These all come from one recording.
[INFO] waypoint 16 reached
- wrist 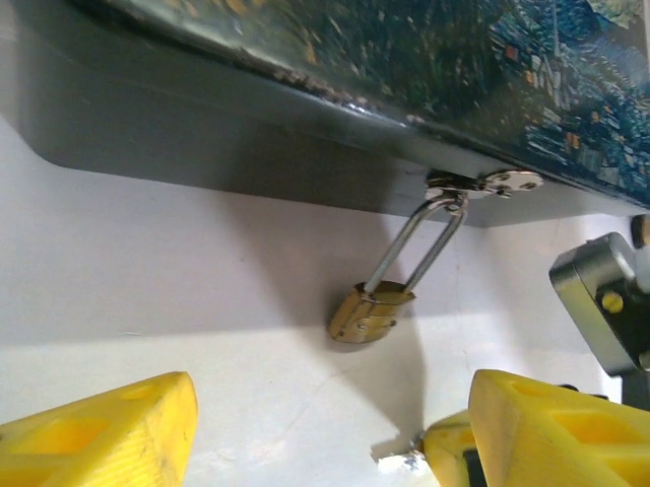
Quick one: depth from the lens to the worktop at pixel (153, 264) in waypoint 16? 129 mm
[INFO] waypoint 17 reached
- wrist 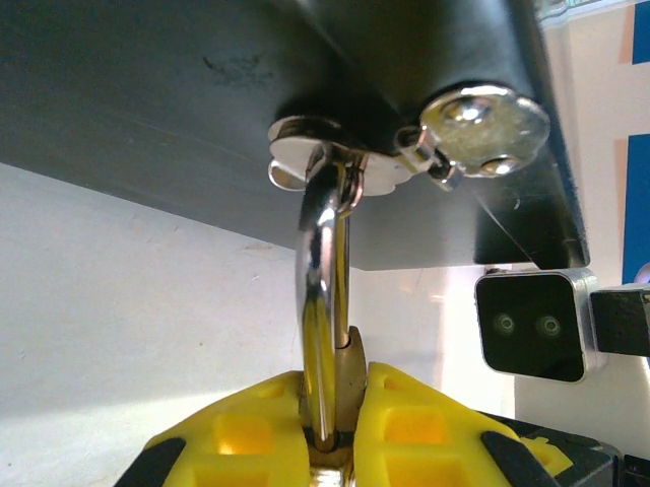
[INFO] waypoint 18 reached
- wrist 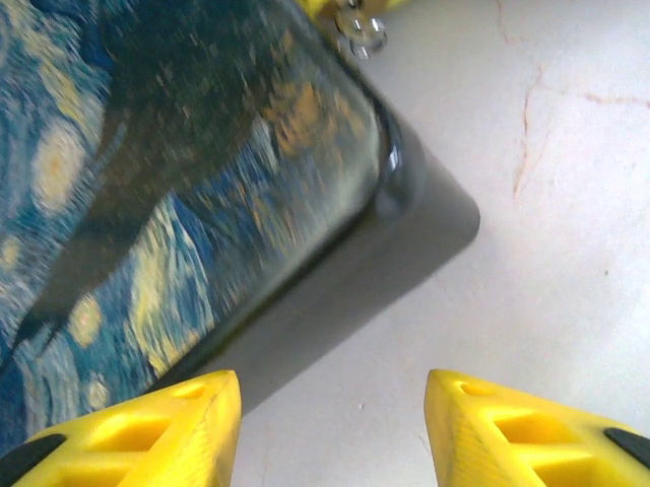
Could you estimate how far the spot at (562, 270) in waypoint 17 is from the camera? 150 mm
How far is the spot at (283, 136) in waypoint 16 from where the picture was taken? 97 mm
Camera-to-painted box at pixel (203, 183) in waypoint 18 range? 94 mm
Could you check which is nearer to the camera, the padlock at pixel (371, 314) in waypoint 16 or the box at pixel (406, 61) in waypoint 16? the box
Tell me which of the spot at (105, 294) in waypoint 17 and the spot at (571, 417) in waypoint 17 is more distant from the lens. the spot at (571, 417) in waypoint 17
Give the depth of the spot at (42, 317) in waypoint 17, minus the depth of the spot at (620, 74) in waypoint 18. -28 mm
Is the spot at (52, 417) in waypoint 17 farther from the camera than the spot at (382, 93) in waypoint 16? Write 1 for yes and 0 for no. 1
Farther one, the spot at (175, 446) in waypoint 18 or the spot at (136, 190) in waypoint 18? the spot at (136, 190) in waypoint 18
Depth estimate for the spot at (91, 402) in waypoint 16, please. 76 mm
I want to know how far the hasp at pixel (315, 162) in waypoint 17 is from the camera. 65 mm
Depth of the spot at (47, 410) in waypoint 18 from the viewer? 122 mm
